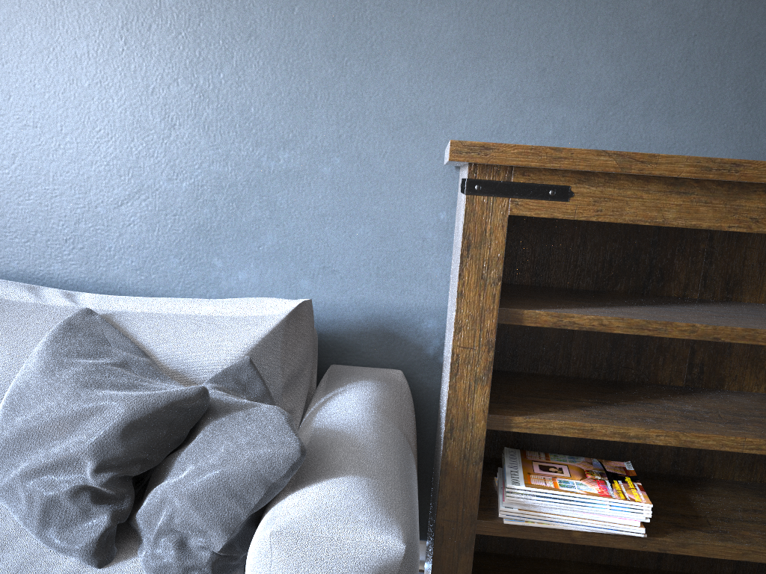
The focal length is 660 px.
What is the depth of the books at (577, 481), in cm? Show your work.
Edges: (503, 475), (645, 492)
Physical size ~ 33.0 cm
Size in the image = sqrt((645 - 503)**2 + (492 - 475)**2) = 143 px
Depth = focal length * physical size / size in the image = 660 * 33.0 / 143 = 152.3 cm
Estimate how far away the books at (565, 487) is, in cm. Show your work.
Edges: (498, 483), (650, 500)
Physical size ~ 35.3 cm
Size in the image = sqrt((650 - 498)**2 + (500 - 483)**2) = 153 px
Depth = focal length * physical size / size in the image = 660 * 35.3 / 153 = 152.3 cm
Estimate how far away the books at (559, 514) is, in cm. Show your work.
Edges: (499, 509), (641, 522)
Physical size ~ 33.0 cm
Size in the image = sqrt((641 - 499)**2 + (522 - 509)**2) = 143 px
Depth = focal length * physical size / size in the image = 660 * 33.0 / 143 = 152.3 cm
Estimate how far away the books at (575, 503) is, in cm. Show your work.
Edges: (505, 497), (650, 515)
Physical size ~ 33.9 cm
Size in the image = sqrt((650 - 505)**2 + (515 - 497)**2) = 146 px
Depth = focal length * physical size / size in the image = 660 * 33.9 / 146 = 153.2 cm
